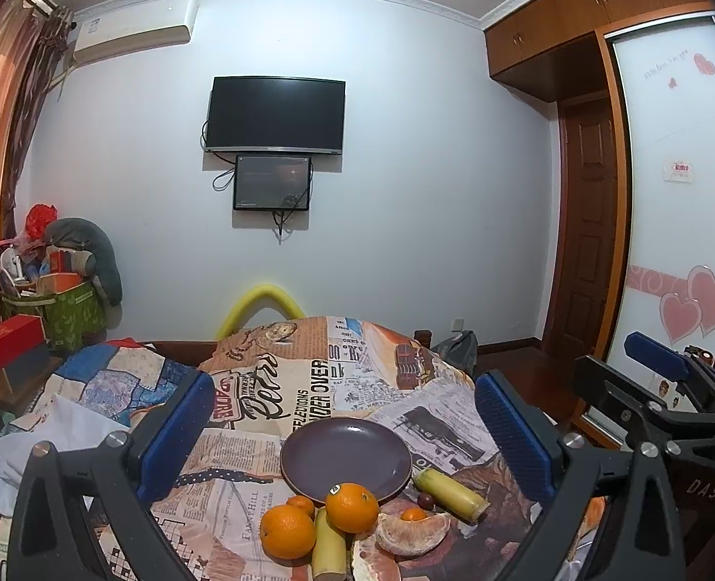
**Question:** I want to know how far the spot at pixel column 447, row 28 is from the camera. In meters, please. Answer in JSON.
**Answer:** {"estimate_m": 1.58}

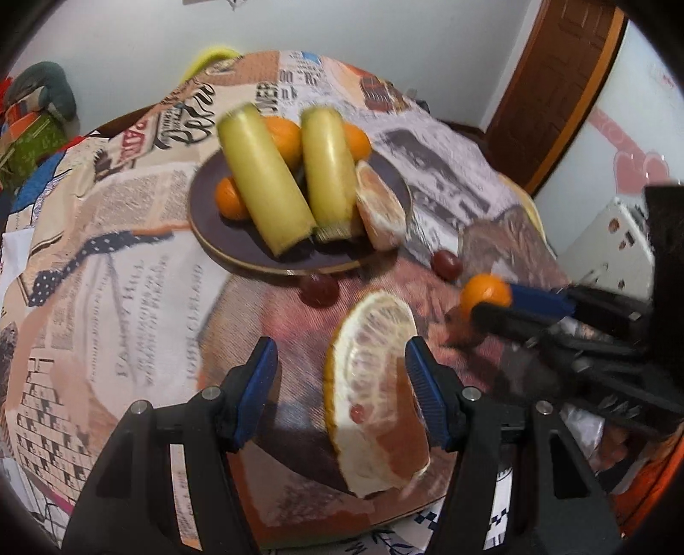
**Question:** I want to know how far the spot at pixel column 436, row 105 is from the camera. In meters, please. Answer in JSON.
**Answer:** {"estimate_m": 1.65}

